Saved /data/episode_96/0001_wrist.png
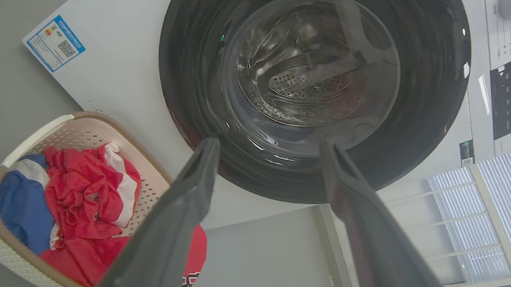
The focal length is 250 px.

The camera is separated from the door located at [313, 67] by 46.1 cm.
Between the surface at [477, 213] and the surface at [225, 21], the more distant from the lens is the surface at [477, 213].
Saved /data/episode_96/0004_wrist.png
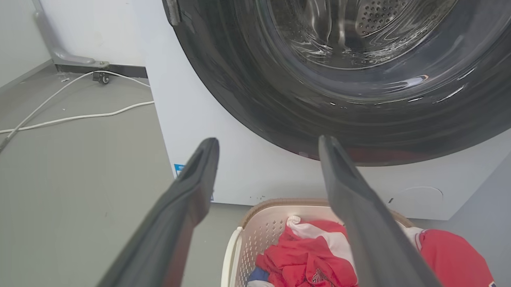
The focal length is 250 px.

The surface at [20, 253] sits 53.7 cm from the camera.
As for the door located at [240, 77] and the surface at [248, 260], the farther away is the surface at [248, 260].
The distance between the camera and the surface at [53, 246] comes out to 54.6 cm.
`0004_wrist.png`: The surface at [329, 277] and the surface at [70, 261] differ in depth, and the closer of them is the surface at [329, 277].
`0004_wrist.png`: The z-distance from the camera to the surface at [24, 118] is 86.0 cm.
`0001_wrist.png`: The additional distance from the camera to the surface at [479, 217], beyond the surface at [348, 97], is 99.1 cm.
